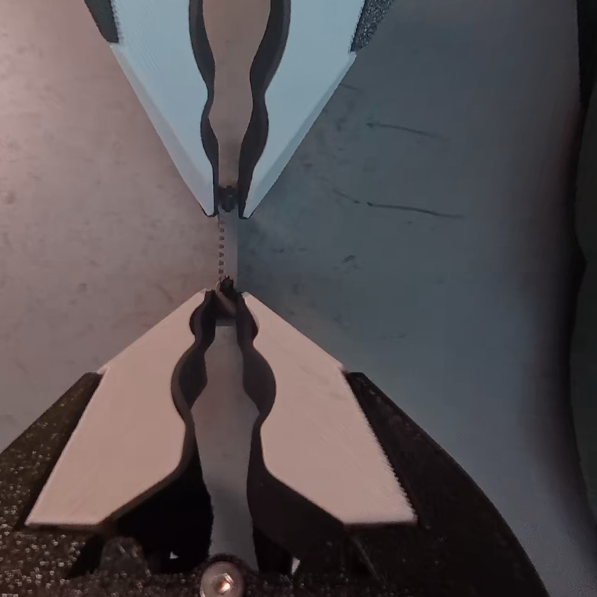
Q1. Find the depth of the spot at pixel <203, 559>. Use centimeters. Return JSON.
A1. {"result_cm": 14.2}

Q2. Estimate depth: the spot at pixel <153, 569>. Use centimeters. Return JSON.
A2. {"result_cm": 5.0}

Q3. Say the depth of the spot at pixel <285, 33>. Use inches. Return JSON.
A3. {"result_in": 4.3}

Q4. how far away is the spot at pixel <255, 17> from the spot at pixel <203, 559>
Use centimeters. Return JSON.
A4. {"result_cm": 23.5}

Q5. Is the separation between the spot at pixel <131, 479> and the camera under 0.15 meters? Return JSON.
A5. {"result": true}

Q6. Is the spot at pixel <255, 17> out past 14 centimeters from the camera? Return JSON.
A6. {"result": true}

